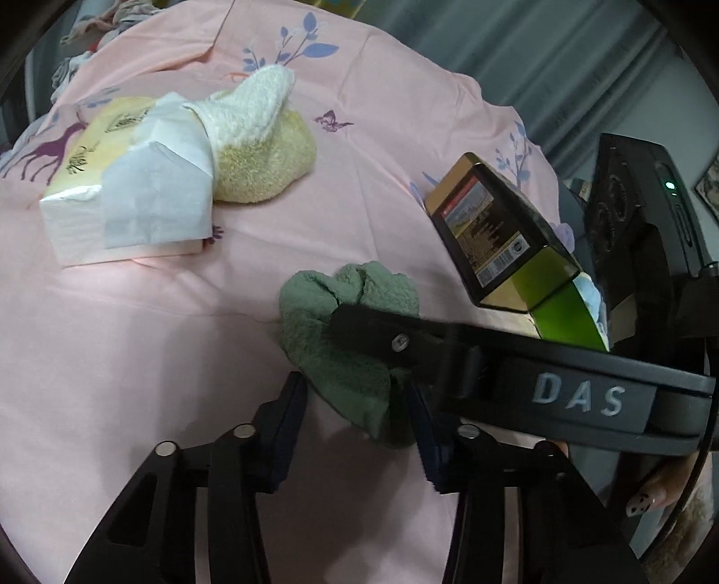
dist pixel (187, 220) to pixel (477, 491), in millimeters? 132 millimeters
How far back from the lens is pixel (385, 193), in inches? 11.0 inches
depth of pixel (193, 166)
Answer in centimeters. 9.2 centimeters
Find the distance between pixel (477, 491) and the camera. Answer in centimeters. 5.2 centimeters
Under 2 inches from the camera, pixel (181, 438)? no
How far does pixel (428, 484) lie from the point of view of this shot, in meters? 0.121 meters
